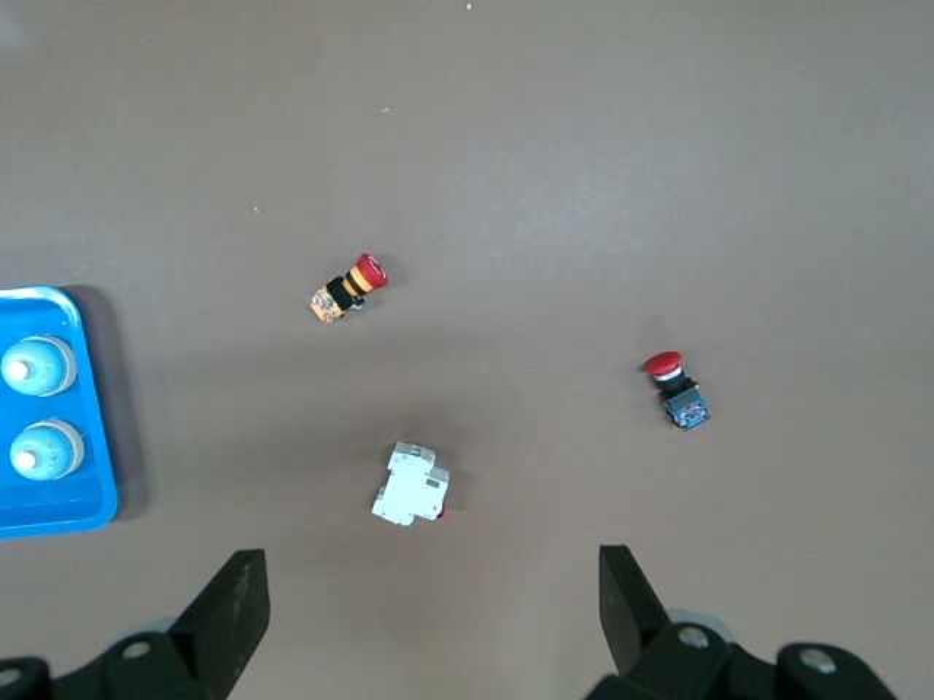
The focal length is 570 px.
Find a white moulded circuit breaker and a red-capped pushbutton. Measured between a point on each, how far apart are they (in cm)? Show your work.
White moulded circuit breaker: at (413, 492), depth ≈ 58.7 cm
Red-capped pushbutton: at (666, 363), depth ≈ 57.0 cm
Offset across the image ≈ 29.0 cm
Depth offset = 58.7 - 57.0 = 1.7 cm
Distance = √(offset across the image² + depth offset²) = √(29.0² + 1.7²) = 29.0 cm
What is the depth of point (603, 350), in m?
0.60
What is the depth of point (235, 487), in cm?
62.6
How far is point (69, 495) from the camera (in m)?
0.62
